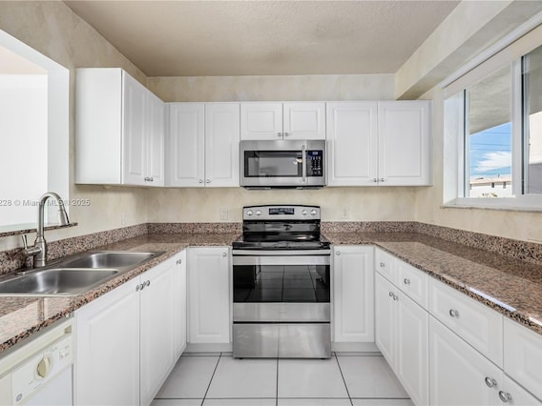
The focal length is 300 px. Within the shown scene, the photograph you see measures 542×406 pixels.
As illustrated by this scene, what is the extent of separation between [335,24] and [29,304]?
2.32 m

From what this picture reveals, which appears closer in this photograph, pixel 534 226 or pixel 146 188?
pixel 534 226

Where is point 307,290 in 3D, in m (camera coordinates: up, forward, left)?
(-0.68, 2.34, -0.29)

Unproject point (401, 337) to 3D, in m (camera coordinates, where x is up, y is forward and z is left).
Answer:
(-0.85, 1.88, -0.82)

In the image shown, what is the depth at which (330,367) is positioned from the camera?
2.25 metres

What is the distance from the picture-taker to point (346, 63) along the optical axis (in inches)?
107

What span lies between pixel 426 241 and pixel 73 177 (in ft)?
8.49

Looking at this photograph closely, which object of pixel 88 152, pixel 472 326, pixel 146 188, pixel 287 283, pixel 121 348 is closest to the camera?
pixel 472 326

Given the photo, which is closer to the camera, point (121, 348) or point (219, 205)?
point (121, 348)

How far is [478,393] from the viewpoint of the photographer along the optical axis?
3.65 feet

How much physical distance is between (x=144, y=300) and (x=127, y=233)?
112 centimetres

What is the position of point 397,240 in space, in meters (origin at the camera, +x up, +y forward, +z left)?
(-0.31, 2.44, -1.03)

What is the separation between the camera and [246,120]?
2.70 m

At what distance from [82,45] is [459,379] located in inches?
113

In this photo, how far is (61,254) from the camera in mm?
1839

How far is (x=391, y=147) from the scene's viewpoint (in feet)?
8.76

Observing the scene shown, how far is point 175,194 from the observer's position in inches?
119

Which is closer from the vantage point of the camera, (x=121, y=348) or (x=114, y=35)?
(x=121, y=348)

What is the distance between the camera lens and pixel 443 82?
2455mm

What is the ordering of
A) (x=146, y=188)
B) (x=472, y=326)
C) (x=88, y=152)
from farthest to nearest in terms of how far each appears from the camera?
(x=146, y=188)
(x=88, y=152)
(x=472, y=326)

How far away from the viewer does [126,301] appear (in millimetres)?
1485

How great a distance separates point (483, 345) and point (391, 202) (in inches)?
79.1

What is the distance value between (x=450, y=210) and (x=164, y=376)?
243 centimetres
